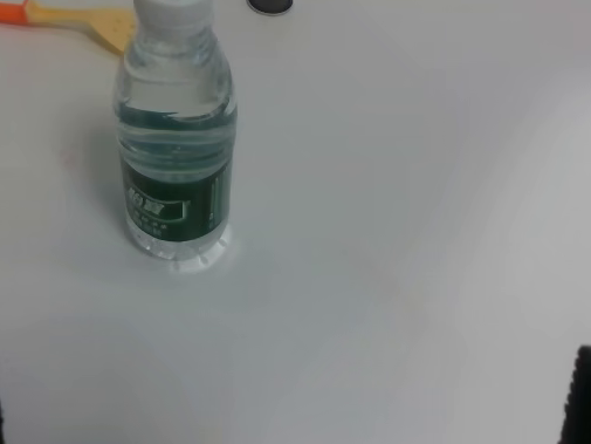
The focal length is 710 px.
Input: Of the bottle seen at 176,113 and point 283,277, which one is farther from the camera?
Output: point 283,277
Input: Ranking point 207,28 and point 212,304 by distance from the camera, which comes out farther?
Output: point 212,304
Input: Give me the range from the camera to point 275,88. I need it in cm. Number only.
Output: 51.2
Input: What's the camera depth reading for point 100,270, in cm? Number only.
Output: 40.9
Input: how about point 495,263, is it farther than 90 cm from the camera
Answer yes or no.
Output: No
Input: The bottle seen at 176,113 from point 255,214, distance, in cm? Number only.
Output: 13.7
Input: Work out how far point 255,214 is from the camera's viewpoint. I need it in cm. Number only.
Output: 44.7
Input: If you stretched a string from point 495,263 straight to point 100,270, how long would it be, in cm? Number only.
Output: 24.1
